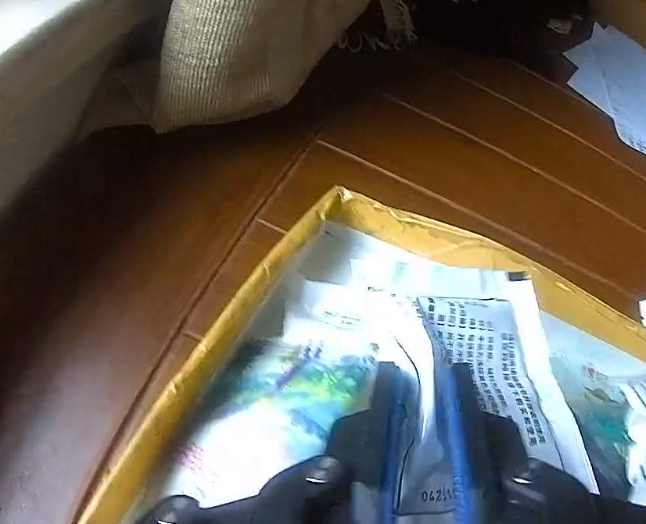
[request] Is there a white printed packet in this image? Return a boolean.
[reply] True
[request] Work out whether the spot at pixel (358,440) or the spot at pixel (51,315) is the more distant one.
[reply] The spot at pixel (51,315), it's more distant.
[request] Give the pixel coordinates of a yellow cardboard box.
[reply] (241,306)
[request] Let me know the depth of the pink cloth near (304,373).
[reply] I don't see the pink cloth anywhere in the frame.
